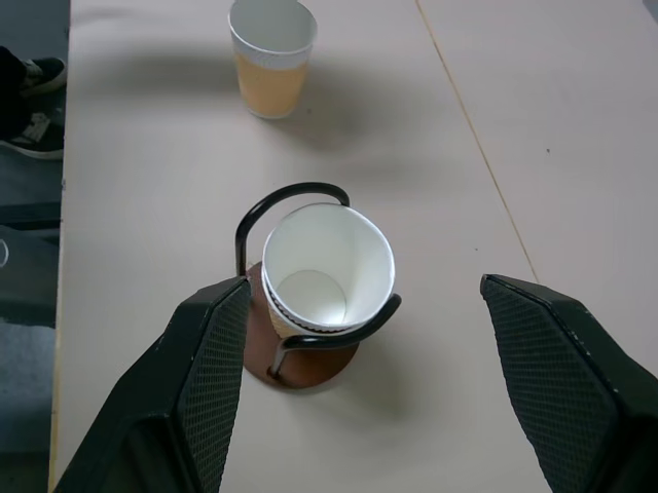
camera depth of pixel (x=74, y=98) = 37 cm
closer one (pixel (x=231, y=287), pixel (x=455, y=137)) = Pixel (x=231, y=287)
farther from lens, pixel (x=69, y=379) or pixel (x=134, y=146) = Pixel (x=134, y=146)
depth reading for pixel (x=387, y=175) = 39 cm
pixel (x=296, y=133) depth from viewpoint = 40 cm
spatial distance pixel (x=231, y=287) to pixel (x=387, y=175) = 32 cm
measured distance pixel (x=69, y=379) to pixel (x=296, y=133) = 28 cm
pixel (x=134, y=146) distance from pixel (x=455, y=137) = 32 cm
